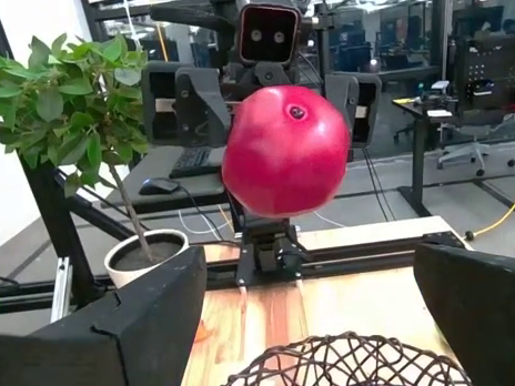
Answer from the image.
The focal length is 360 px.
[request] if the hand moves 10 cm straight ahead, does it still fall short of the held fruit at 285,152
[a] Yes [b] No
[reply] b
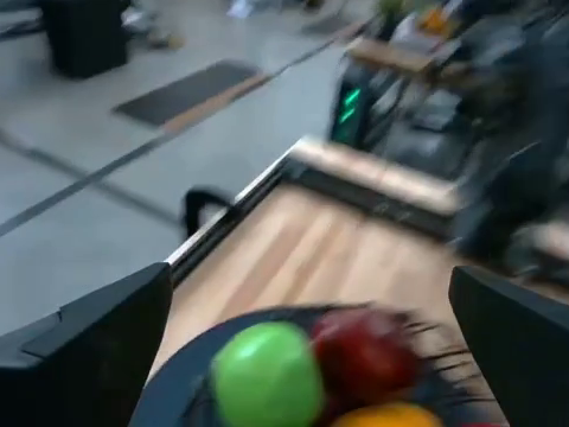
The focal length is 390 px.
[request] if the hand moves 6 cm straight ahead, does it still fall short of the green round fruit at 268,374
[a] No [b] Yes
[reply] b
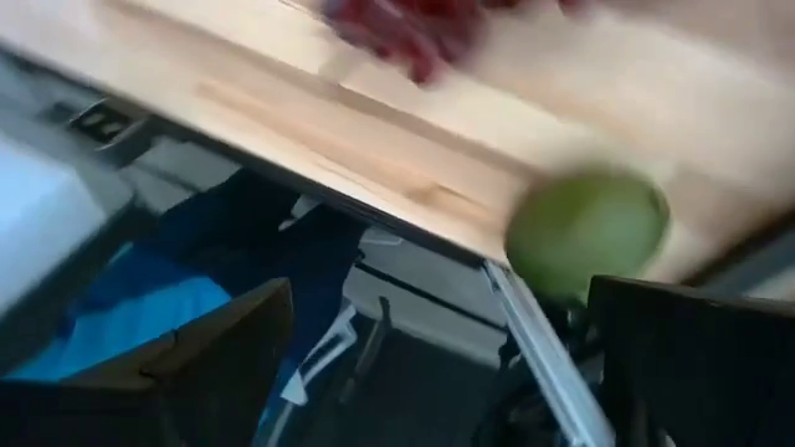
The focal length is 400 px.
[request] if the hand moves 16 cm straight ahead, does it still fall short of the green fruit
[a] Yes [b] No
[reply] b
